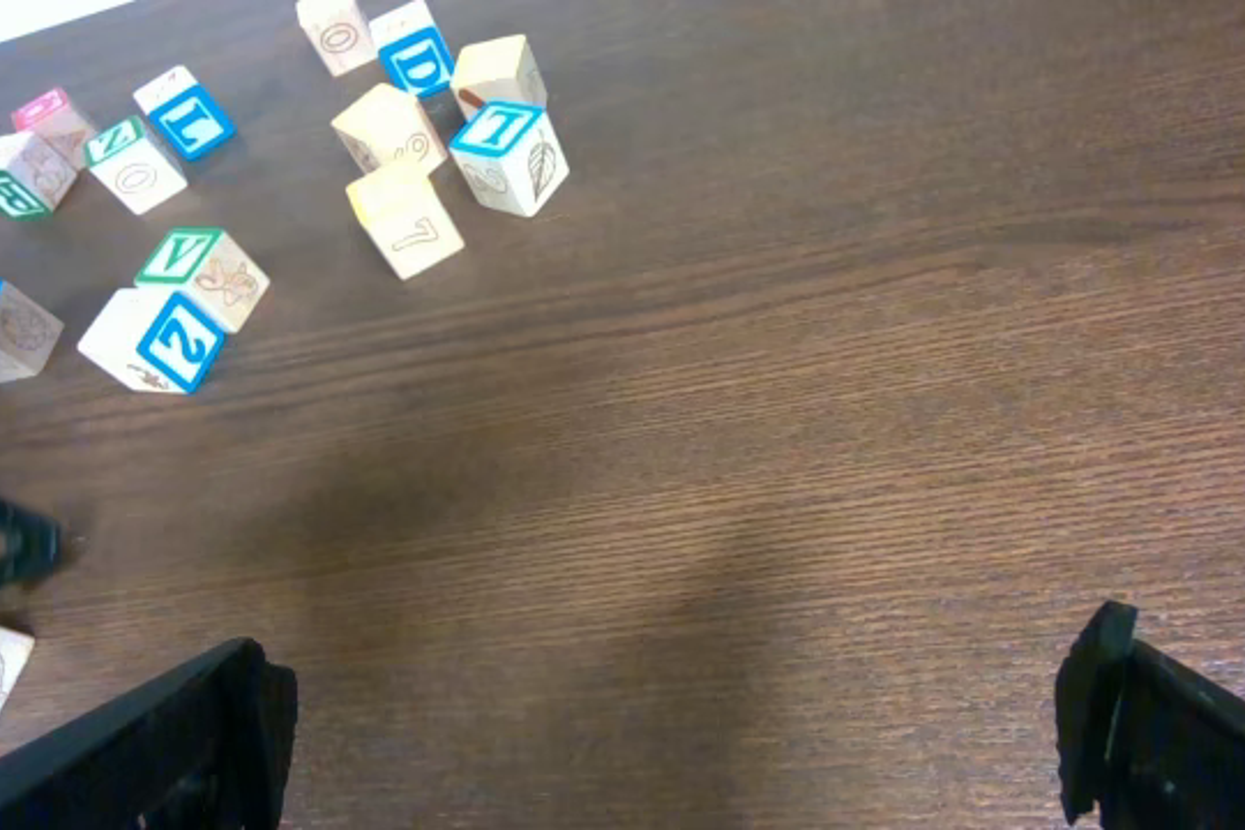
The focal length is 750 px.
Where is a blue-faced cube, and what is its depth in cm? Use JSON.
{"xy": [174, 100], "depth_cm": 37.8}
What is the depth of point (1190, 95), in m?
0.256
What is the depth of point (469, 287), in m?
0.291
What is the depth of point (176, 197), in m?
0.383
